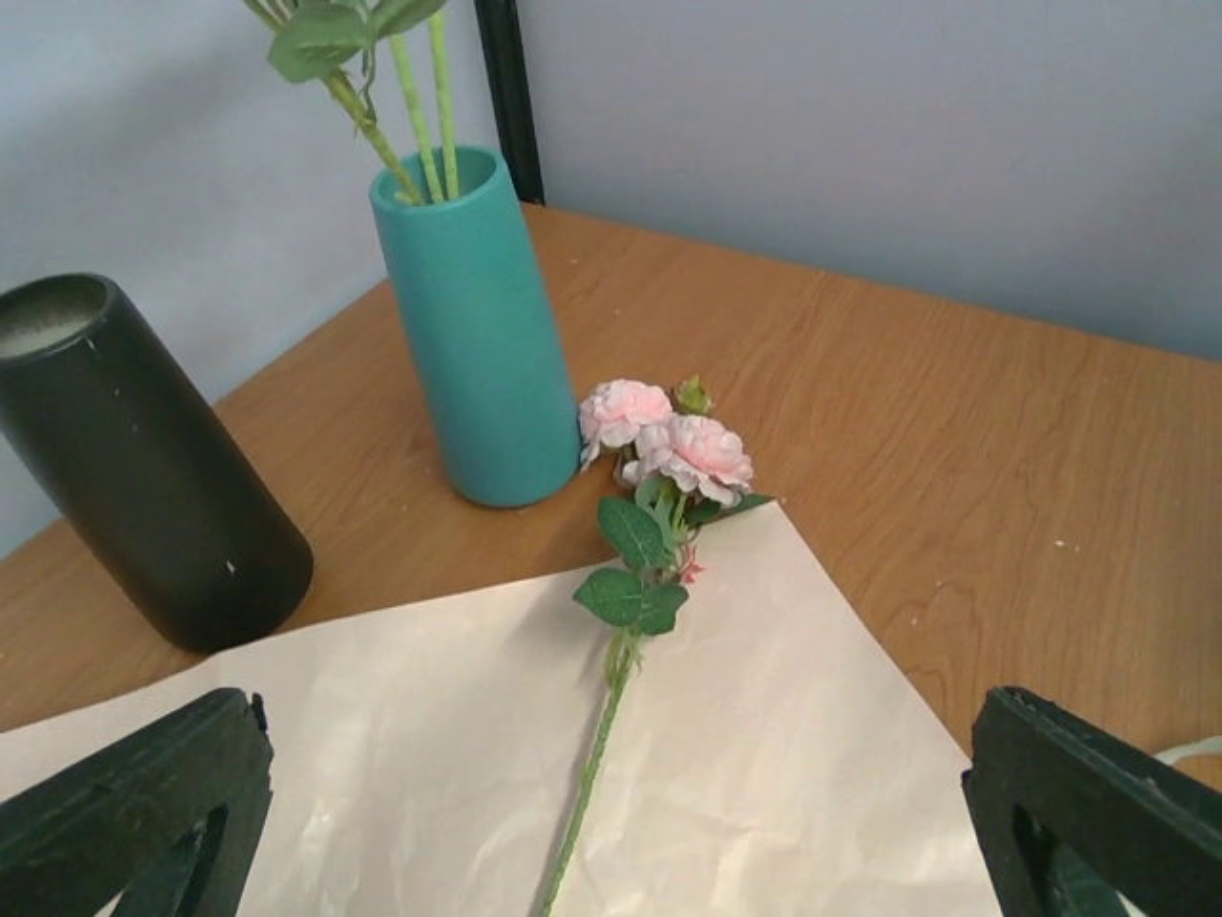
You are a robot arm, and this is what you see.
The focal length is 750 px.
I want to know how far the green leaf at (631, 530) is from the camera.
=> Roughly 16.4 inches
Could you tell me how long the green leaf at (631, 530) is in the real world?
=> Roughly 2.0 inches
